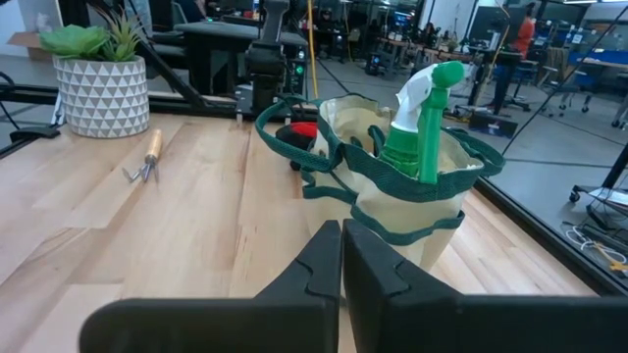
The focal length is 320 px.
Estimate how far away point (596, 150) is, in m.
3.925
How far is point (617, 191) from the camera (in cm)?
240.7
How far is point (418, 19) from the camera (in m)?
5.350
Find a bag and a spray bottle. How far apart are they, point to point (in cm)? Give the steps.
Bag: at (356, 189), depth ≈ 25.2 cm
Spray bottle: at (413, 142), depth ≈ 23.3 cm
Gap across the image ≈ 5.3 cm
Depth gap = 25.2 - 23.3 = 1.9 cm
Total distance = √(gap across the image² + depth gap²) = √(5.3² + 1.9²) = 5.6 cm
